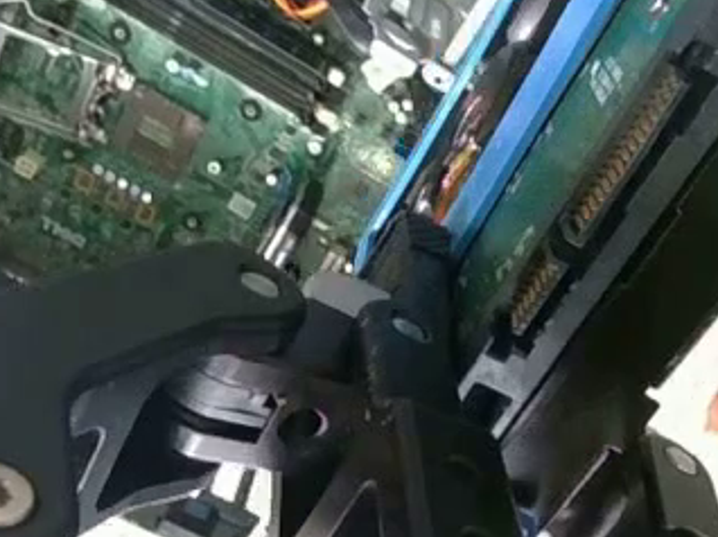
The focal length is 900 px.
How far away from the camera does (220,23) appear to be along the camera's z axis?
46.0 centimetres

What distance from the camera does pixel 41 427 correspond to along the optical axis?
0.08m

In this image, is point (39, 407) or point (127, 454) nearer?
point (39, 407)

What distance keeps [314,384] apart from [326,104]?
376mm

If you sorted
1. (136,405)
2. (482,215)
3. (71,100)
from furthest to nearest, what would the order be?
(71,100) > (482,215) > (136,405)

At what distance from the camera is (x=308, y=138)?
0.49m

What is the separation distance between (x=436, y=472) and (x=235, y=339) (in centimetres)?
2.9

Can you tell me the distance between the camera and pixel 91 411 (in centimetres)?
8.9

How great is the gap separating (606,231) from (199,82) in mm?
397

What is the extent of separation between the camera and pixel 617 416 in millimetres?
127

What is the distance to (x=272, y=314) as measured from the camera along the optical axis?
0.11 meters

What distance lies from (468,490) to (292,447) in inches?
1.18

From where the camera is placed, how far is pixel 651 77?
0.11 metres

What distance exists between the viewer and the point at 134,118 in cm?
49.9

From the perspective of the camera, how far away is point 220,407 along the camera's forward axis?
4.20 inches

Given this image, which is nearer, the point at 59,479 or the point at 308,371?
the point at 59,479

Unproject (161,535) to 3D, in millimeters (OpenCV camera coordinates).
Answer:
(-94, 128, 426)

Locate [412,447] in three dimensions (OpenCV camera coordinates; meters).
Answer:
(0.005, 0.018, 0.088)

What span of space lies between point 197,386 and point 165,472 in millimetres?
10

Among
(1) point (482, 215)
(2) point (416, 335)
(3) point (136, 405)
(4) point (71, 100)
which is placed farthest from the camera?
(4) point (71, 100)

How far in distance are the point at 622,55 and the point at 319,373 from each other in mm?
62

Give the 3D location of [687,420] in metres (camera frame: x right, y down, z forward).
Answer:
(0.216, 0.100, 0.566)

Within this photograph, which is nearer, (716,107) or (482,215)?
(716,107)
